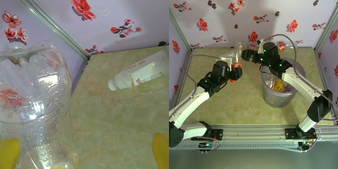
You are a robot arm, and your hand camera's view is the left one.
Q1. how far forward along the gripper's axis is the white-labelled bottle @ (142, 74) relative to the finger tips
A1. around 34 cm

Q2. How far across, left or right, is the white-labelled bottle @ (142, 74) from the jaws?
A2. right by 18 cm

